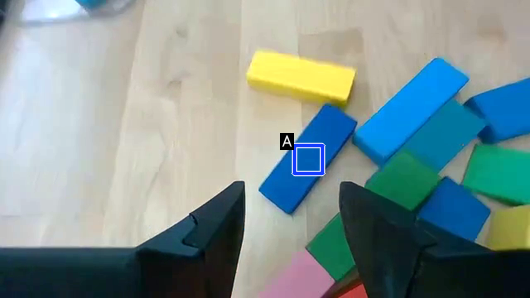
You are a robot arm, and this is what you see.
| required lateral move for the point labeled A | right |
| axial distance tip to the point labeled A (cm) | 5.7 |
